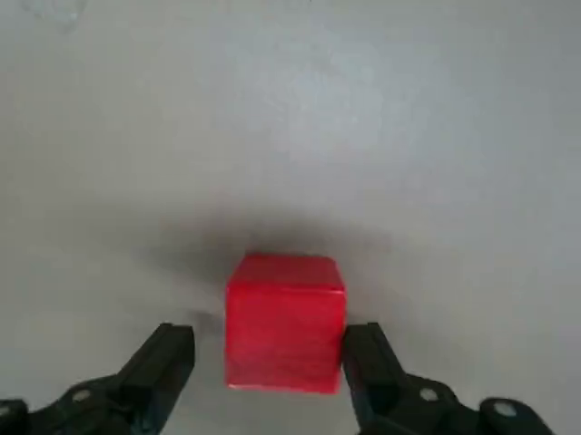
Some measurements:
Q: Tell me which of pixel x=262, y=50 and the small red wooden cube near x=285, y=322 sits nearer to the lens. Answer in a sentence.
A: Of pixel x=262, y=50 and the small red wooden cube near x=285, y=322, the shallower in depth is the small red wooden cube near x=285, y=322.
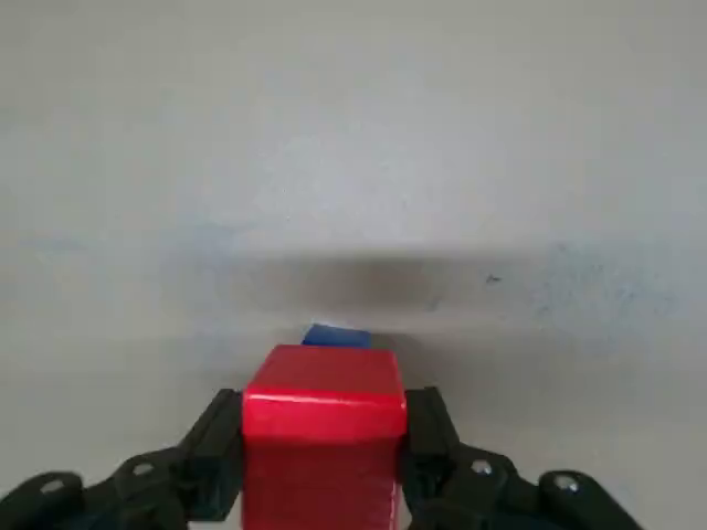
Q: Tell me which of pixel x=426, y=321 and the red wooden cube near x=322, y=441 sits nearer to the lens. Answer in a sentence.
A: Of pixel x=426, y=321 and the red wooden cube near x=322, y=441, the shallower in depth is the red wooden cube near x=322, y=441.
